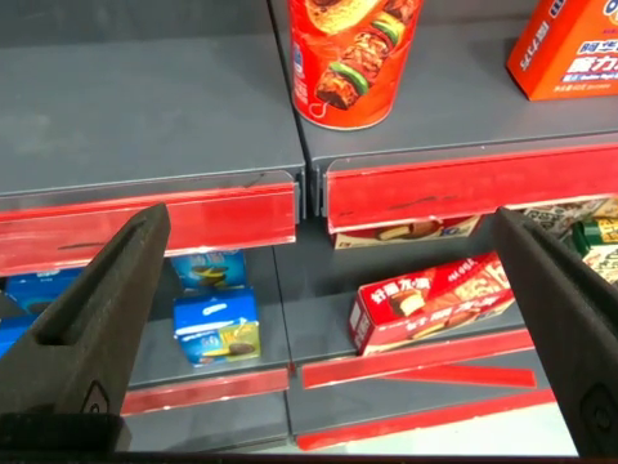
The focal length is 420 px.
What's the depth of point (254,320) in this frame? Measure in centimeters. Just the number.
49.7
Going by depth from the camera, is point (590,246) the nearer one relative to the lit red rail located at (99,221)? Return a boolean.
false
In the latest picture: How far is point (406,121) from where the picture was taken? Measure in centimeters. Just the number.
27.1
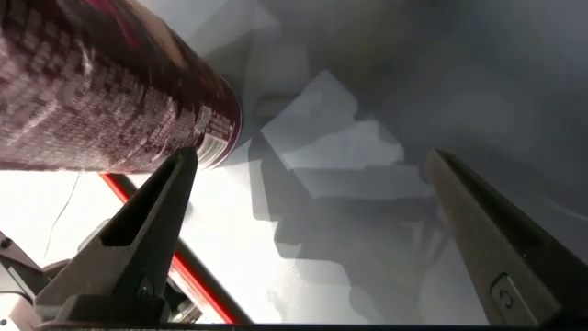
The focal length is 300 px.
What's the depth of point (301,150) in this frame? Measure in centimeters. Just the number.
18.5
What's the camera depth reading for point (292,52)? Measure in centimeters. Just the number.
18.4
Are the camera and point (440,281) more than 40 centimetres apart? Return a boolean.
false
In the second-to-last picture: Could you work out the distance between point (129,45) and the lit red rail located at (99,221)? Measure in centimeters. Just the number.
14.6
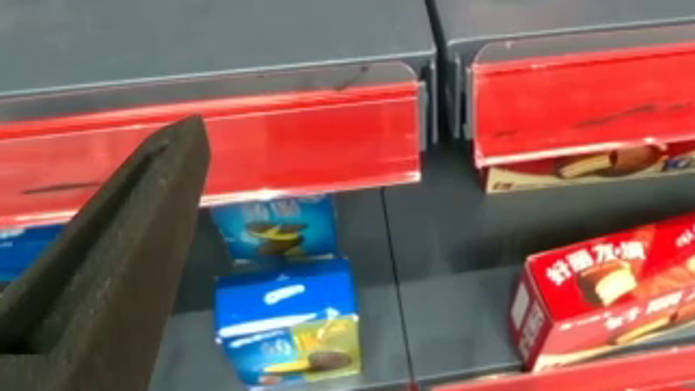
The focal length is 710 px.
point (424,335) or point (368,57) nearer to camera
point (368,57)
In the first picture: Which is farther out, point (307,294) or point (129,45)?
point (307,294)
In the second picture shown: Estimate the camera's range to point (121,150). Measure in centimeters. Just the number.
9.3
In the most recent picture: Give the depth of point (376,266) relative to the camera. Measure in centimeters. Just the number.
65.5
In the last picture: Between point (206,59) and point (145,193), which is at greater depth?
point (206,59)
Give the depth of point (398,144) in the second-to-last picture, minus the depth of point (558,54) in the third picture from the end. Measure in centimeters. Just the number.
-7.6
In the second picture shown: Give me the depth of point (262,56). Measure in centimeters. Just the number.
18.3
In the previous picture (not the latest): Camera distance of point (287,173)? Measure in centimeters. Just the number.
18.8
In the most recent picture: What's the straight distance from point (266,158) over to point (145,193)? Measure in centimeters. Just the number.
15.1
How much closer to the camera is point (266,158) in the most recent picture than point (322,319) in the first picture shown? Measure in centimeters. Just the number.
37.7
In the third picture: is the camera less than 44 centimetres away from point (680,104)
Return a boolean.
true
